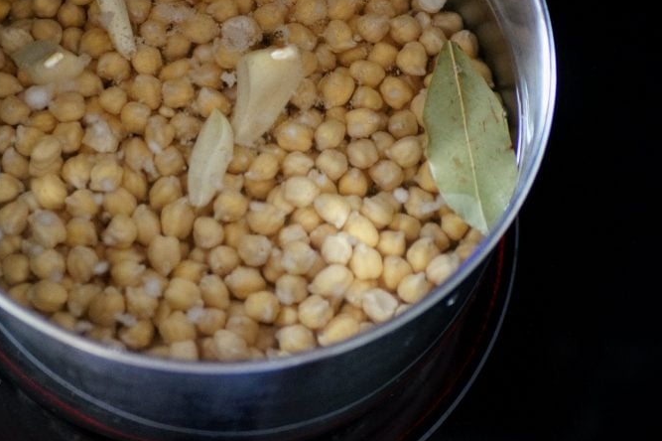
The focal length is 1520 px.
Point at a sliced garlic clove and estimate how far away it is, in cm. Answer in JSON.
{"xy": [263, 89], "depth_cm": 45.6}
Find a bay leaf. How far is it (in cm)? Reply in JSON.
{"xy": [467, 141], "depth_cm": 45.7}
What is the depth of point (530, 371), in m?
0.467
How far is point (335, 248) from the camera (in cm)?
45.1
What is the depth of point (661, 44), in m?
0.502
